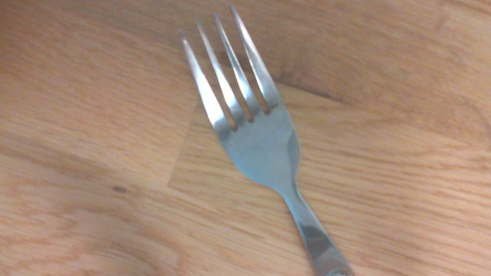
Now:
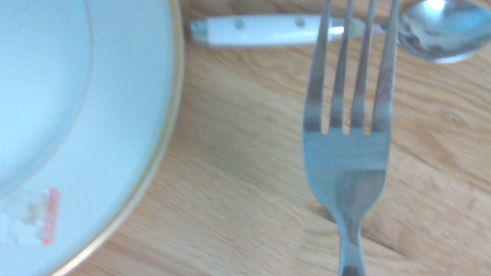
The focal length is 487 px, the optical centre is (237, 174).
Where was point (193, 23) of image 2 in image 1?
out of view
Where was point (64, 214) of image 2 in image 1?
out of view
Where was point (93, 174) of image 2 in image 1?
out of view
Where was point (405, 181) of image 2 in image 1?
[344, 3]
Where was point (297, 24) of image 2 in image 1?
out of view
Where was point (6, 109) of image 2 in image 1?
out of view
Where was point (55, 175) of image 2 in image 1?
out of view
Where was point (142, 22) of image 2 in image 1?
out of view
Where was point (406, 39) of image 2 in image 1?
out of view
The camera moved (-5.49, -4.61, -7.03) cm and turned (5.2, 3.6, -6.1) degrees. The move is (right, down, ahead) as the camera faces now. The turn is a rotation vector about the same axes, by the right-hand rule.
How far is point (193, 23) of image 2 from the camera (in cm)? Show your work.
Same point in image 1: out of view, so can't triangulate
Depth ≈ 25.1 cm
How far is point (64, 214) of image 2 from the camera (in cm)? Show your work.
Same point in image 1: out of view, so can't triangulate
Depth ≈ 22.4 cm
